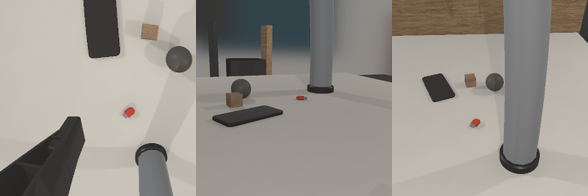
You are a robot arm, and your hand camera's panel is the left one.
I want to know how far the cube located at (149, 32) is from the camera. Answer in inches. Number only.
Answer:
12.4
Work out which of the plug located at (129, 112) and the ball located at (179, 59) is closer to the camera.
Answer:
ball
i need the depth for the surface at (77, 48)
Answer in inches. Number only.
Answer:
15.4
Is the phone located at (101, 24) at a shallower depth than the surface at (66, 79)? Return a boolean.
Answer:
true
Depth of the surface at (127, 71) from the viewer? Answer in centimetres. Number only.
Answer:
38.6
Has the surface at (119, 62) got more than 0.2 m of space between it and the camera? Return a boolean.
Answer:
true
